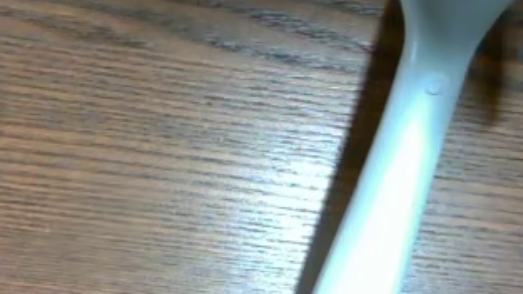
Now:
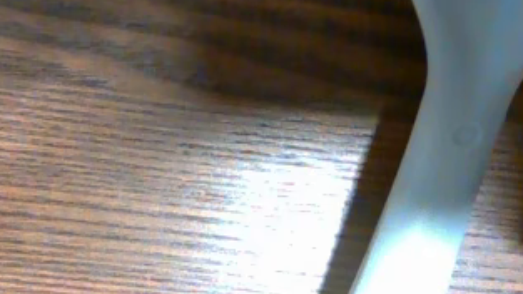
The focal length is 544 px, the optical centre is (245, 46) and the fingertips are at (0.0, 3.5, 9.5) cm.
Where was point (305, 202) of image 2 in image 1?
[305, 147]
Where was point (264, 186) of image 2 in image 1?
[272, 133]
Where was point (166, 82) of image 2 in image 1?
[194, 44]
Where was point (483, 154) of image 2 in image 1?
[450, 101]
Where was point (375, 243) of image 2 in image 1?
[360, 182]
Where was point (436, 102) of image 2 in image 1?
[412, 60]
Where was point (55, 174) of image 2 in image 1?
[100, 121]
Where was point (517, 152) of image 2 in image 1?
[481, 108]
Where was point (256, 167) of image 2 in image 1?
[266, 117]
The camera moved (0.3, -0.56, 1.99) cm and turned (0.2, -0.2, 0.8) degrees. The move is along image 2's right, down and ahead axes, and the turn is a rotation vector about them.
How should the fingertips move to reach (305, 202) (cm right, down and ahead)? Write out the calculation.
In image 1: (305, 147)
Lens distortion: small
Corrected for the turn = (305, 147) rotated by (-0.2, 0.2, -0.8) degrees = (308, 148)
Parallax in y = 148 - 202 = -54 px
Pixels from centre = 148 - 46 = 102 px
Depth = (focal length · move down - pixels from centre · move ahead) / parallax = (544 · (-0.56) - 102 · 1.99) / (-54) = (-304.64 - 202.98) / (-54) = -507.62 / (-54) = 9.4 cm
Right of the camera = (x - centre x) · depth / focal length = (305 - 245) · 9.4 / 544 = 1.0 cm
Down from the camera = (y - centre y) · depth / focal length = (202 - 46) · 9.4 / 544 = 2.7 cm
Offset = (right, down, depth) - fingertips = (1.0, 2.7, 9.4) - (0.0, 3.5, 9.5) = (1.0, -0.8, -0.1) cm
Would the fingertips close on that exact spot? yes
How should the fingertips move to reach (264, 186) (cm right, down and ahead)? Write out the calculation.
In image 1: (272, 133)
Lens distortion: small
Corrected for the turn = (272, 133) rotated by (-0.2, 0.2, -0.8) degrees = (275, 135)
Parallax in y = 135 - 186 = -51 px
Pixels from centre = 135 - 46 = 89 px
Depth = (focal length · move down - pixels from centre · move ahead) / parallax = (544 · (-0.56) - 89 · 1.99) / (-51) = (-304.64 - 177.11) / (-51) = -481.75 / (-51) = 9.4 cm
Right of the camera = (x - centre x) · depth / focal length = (264 - 245) · 9.4 / 544 = 0.3 cm
Down from the camera = (y - centre y) · depth / focal length = (186 - 46) · 9.4 / 544 = 2.4 cm
Offset = (right, down, depth) - fingertips = (0.3, 2.4, 9.4) - (0.0, 3.5, 9.5) = (0.3, -1.1, -0.1) cm
Would the fingertips close on that exact spot? yes
